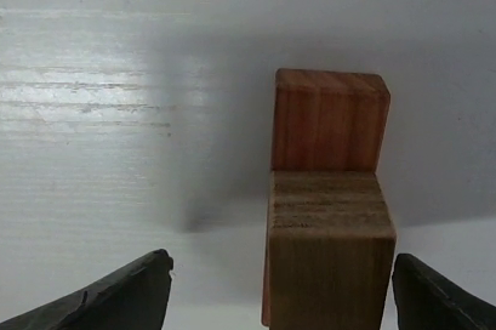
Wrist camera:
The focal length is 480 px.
(1) Relative to my fingertips, how far to the side is the tower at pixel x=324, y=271, in inches? Reply in plain English.
Solution: Best guess: 0.5 in to the right.
(2) How far left or right of the fingertips is the reddish-brown cube, in inches? Reply in plain English.
Solution: Roughly 0.5 in to the right for the reddish-brown cube.
(3) Along the approach axis only, how far from the fingertips to the reddish-brown cube, in inches? Reply in plain English.
Solution: It's 0.6 in.
